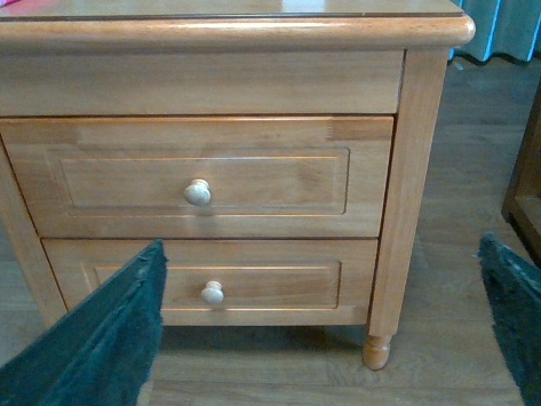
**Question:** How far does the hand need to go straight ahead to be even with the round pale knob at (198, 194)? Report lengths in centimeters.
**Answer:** 28.1 cm

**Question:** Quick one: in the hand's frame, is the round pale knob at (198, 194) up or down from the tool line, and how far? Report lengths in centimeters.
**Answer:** down: 18.7 cm

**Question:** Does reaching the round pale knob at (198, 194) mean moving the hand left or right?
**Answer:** left

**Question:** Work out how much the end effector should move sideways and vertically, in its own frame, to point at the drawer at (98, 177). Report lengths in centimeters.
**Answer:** left: 18.8 cm / down: 18.0 cm

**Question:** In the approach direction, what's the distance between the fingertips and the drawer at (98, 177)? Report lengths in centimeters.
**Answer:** 30.0 cm

